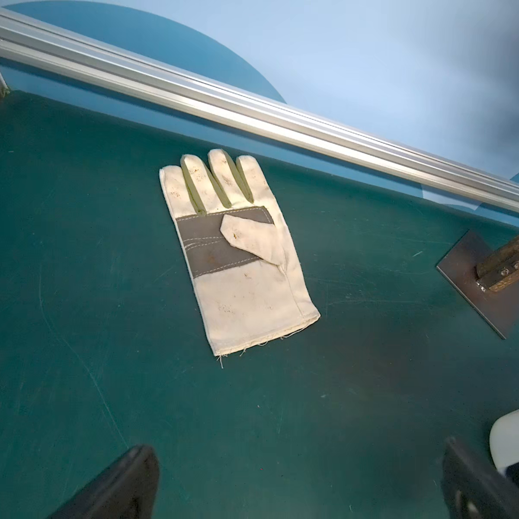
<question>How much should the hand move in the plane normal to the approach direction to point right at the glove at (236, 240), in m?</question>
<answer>The gripper should go 0.074 meters to the left and 0.030 meters down.</answer>
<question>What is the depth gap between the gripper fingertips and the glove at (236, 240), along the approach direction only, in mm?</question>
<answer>The glove at (236, 240): 261 millimeters.</answer>
